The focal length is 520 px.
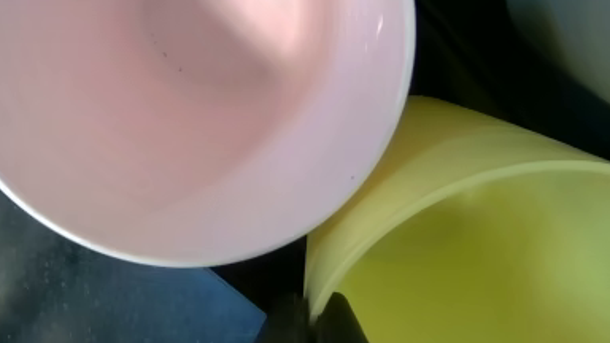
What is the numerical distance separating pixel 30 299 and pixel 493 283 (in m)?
0.163

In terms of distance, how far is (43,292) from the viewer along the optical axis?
0.620 feet

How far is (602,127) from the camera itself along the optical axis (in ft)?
0.602

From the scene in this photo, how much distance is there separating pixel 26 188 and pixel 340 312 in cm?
5.8

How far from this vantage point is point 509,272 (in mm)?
141

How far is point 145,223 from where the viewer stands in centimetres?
9.3

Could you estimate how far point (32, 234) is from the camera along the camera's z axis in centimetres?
17.9

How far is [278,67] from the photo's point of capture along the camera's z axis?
0.471 ft

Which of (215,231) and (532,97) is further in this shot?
(532,97)

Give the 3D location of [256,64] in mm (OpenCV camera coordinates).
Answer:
(-14, -30, 143)

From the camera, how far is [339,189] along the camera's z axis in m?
0.084

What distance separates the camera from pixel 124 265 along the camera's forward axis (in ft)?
0.614

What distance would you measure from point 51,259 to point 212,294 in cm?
6.0

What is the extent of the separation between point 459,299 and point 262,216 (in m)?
0.079

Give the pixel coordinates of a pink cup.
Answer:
(159,62)

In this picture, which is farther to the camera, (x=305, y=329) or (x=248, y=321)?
(x=248, y=321)

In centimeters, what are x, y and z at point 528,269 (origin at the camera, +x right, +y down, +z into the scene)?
(5.8, 2.5, 13.6)

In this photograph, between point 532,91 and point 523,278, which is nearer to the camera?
point 523,278
